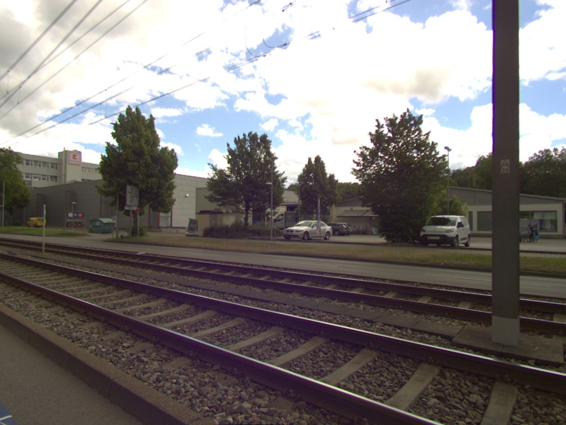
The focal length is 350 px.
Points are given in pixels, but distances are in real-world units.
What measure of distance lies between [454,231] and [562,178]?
73.9m

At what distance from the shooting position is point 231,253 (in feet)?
64.0

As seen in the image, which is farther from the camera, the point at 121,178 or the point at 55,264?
the point at 121,178

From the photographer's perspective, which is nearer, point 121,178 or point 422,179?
point 422,179

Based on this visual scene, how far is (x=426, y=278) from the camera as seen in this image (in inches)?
391

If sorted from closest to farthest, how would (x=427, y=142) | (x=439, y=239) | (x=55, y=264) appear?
(x=55, y=264) → (x=439, y=239) → (x=427, y=142)

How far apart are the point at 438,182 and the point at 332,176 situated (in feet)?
86.8

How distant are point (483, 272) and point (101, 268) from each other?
12399mm

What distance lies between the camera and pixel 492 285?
29.6 ft

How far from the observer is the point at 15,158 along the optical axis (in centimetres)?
6019

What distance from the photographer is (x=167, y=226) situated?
185ft

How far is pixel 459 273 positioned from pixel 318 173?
34.3 metres

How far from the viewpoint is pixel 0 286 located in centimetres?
707

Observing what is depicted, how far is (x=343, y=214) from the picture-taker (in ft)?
159

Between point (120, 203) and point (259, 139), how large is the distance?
14836mm

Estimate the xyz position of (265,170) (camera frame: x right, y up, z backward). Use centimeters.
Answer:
(-142, 327, -2843)

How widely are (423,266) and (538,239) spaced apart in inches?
1010

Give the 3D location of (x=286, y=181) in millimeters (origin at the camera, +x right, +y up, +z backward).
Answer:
(272, 2631, -31328)

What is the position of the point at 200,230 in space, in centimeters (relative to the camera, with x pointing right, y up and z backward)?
(-832, -175, -3478)

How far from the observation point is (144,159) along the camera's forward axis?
97.9 feet

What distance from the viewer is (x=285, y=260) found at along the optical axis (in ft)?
50.0

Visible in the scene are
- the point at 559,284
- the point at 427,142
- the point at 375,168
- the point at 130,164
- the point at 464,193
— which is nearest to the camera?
the point at 559,284
